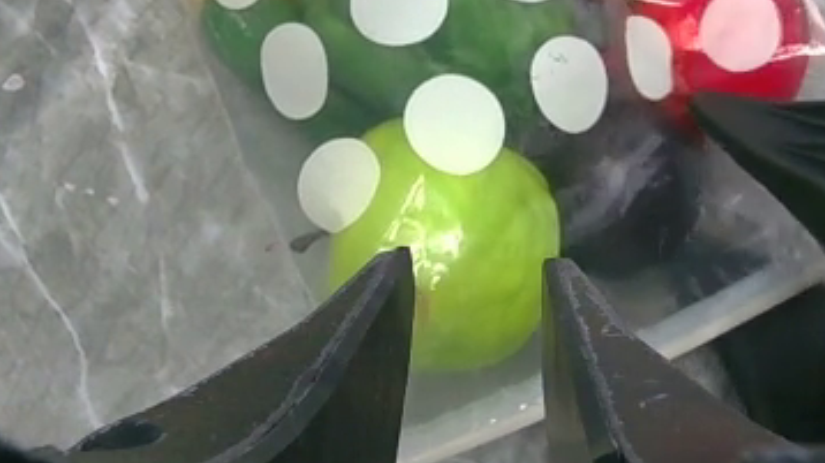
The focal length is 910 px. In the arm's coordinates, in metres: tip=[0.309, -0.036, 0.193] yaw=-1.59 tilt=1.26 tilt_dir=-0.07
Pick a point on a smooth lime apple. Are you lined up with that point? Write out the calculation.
Smooth lime apple: pixel (480, 233)
Going straight down, the gripper lands at: (403, 407)
Gap right in the picture ≈ 0.012 m
Gap up in the picture ≈ 0.037 m
Picture right, in the arm's axes = (cos(yaw), sin(yaw)) = (cos(-1.59), sin(-1.59)) = (-0.019, -1.000)
Picture up, in the arm's axes = (-sin(yaw), cos(yaw)) = (1.000, -0.019)
Move = gap right · picture right + gap up · picture up = 0.012 · (-0.019, -1.000) + 0.037 · (1.000, -0.019) = (0.037, -0.013) m
Target = tip + move = (0.309, -0.036) + (0.037, -0.013) = (0.346, -0.049) m
Length of the move = √(0.037² + (-0.013)²) = 0.039 m
Lined up (within 0.02 m)? 0.039 ≥ 0.02, so no
